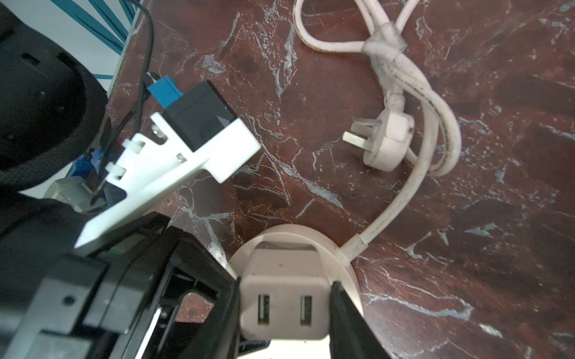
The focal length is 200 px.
1. What is the distance between the camera and the surface at (343, 306)?
The depth of the surface at (343, 306) is 0.076 m.
2. What's the z-distance of the surface at (166, 153) from the camera?
Seen from the camera, the surface at (166, 153) lies at a depth of 0.109 m.
3. Find out if the surface at (463, 79) is farther than 0.3 m from the camera
Answer yes or no.
No.
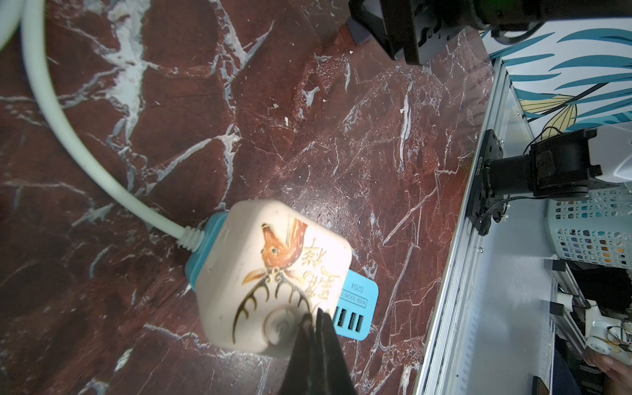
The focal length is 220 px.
4. What is the distance between the camera and the surface at (474, 375)?
The depth of the surface at (474, 375) is 0.354 m.
5. What's the z-distance of the surface at (382, 286) from the camera?
Seen from the camera, the surface at (382, 286) lies at a depth of 0.258 m.
6. Find out if the surface at (240, 317) is farther than 0.19 m from the camera
Answer yes or no.
No.
